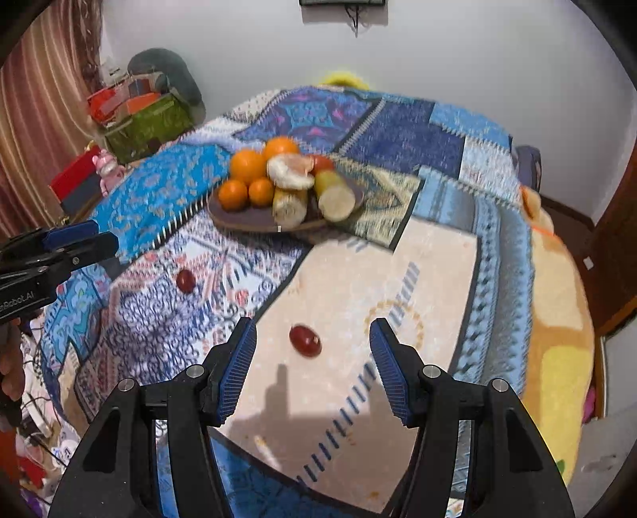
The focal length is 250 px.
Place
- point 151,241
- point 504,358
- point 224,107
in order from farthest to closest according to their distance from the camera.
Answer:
point 224,107 → point 151,241 → point 504,358

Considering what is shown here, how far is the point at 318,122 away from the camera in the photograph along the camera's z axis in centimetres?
42.8

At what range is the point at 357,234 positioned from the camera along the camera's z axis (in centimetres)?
25.9

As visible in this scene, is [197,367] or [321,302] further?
[321,302]

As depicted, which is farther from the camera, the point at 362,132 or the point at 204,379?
the point at 362,132

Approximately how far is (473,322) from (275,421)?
191 millimetres

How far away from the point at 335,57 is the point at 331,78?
0.409ft

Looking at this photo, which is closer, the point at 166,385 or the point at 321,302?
the point at 166,385

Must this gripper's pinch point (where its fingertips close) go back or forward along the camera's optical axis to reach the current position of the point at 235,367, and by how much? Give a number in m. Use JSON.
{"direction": "back", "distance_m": 0.046}

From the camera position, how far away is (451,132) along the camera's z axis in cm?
38.4

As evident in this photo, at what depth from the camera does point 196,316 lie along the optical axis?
207 millimetres

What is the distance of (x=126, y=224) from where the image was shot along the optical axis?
0.28 metres

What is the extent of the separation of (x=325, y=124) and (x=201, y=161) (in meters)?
0.25

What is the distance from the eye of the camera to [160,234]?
0.26 meters

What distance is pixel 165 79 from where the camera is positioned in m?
0.95

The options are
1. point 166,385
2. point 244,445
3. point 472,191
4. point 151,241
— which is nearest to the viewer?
point 166,385

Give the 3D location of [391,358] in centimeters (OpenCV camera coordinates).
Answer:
(3.0, 3.5, 8.5)

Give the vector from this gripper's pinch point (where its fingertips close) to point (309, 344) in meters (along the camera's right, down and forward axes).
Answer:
(-0.002, 0.024, 0.050)

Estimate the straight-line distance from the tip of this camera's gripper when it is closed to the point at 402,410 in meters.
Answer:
0.07

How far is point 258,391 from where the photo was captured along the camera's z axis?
16.6cm

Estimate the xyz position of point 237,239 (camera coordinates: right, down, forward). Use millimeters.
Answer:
(-81, -27, 261)

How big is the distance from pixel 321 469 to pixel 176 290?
0.22 m

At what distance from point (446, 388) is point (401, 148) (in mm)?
422

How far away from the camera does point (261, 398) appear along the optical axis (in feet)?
0.53

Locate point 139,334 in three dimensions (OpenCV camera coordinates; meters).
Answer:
(-0.168, 0.069, 0.192)

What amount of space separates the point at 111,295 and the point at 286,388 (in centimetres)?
20.9

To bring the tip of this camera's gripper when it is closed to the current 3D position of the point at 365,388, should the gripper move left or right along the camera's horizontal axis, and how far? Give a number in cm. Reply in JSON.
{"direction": "right", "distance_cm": 4.0}
